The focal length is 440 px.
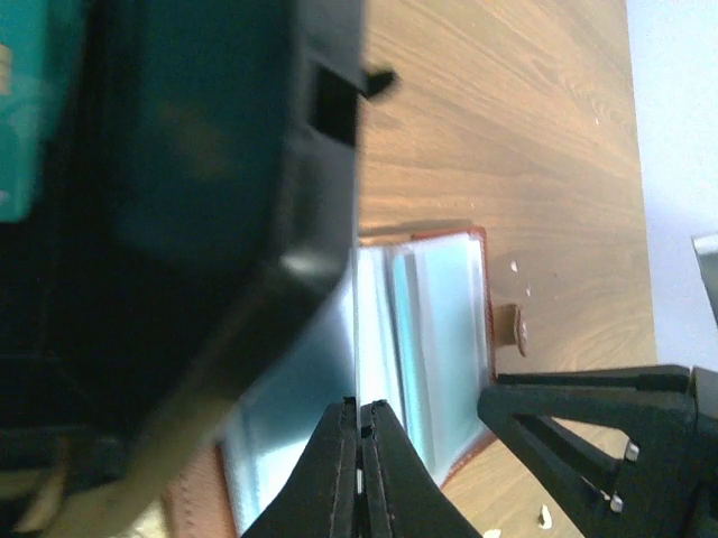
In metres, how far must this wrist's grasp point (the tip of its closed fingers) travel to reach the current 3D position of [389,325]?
0.071

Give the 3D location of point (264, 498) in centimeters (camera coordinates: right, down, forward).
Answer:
(-2.6, 6.3, 12.3)

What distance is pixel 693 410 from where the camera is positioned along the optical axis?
14.2 centimetres

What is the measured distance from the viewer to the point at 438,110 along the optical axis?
0.661 ft

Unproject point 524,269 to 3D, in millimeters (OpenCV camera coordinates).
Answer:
(97, -2, 256)

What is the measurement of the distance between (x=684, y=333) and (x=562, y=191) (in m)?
0.345

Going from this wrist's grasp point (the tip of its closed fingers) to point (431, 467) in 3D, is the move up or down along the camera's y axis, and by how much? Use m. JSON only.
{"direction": "down", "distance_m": 0.043}

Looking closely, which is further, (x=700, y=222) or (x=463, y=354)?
(x=700, y=222)

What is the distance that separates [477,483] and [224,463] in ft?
0.448

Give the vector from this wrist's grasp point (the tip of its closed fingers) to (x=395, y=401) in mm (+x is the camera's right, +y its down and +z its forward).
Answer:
(13, 13, 68)

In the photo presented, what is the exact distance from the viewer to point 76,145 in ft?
0.305

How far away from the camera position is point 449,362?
7.46 inches

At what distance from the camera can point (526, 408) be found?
18.2 cm

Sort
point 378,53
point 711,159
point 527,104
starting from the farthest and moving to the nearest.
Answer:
point 711,159, point 527,104, point 378,53

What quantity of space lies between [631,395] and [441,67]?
160 mm

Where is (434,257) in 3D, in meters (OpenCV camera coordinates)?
(0.033, -0.007, 0.187)

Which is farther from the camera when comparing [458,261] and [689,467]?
[458,261]

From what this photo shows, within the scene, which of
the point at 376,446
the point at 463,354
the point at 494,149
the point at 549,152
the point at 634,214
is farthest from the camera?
the point at 634,214

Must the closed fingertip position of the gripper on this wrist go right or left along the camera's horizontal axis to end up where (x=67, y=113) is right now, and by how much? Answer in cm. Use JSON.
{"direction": "left", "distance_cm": 6.2}

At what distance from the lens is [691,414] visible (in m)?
0.140

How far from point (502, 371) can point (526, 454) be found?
0.052 meters

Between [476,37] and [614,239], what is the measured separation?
0.252 m

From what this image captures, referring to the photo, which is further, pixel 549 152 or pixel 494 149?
pixel 549 152

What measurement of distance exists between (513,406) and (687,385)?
0.221 ft

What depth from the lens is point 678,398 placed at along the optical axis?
0.150 m

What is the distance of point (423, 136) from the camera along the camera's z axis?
0.627 ft

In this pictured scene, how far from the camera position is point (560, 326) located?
290mm
